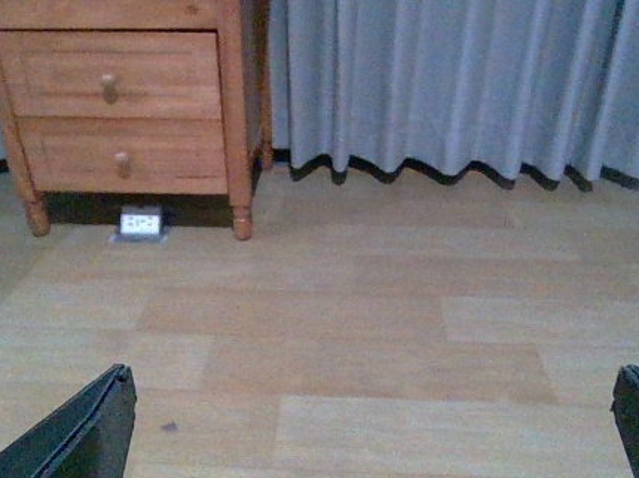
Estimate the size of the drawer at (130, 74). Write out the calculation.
Physical size ≈ 36.5 cm
Opposite edges: (3, 73), (217, 76)
Size in pixels = sqrt((217 - 3)^2 + (76 - 73)^2) = 214 px
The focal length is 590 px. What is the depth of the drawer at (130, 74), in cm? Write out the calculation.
Depth = focal length * physical size / size in pixels = 590 * 36.5 / 214 = 100.6 cm
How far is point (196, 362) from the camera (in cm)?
90.2
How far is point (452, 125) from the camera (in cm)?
130.2
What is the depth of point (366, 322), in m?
0.987
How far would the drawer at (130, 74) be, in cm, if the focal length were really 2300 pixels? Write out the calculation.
Depth = focal length * physical size / size in pixels = 2300 * 36.5 / 214 = 392.3 cm
